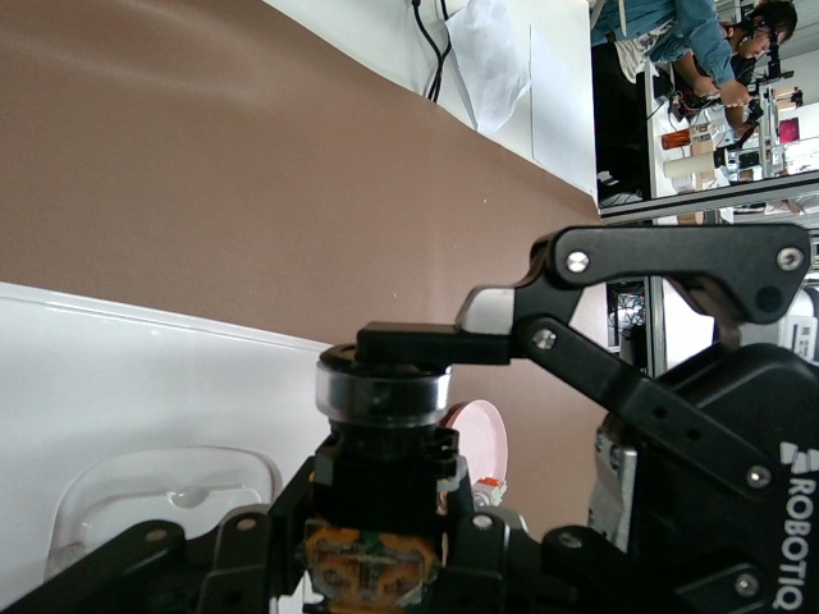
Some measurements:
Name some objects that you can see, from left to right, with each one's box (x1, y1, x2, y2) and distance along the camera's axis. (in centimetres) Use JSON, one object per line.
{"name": "white plastic tray", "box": [0, 283, 329, 608], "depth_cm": 24.1}
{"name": "pink plate", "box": [444, 400, 508, 484], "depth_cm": 78.5}
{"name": "white paper sheet", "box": [447, 0, 530, 136], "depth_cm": 87.1}
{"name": "white paper sheet", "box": [531, 20, 596, 194], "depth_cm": 114.8}

